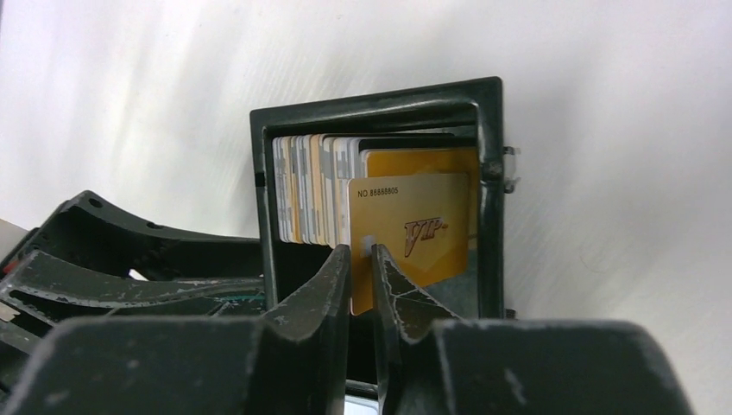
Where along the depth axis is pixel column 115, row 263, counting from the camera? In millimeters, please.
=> Maybe 213 mm.
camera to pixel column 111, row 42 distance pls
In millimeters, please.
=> Close to 334 mm.
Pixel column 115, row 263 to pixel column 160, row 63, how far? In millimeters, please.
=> Looks like 185 mm.
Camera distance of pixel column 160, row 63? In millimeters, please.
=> The camera is 312 mm from pixel column 160, row 63.
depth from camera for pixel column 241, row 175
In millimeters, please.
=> Depth: 291 mm.
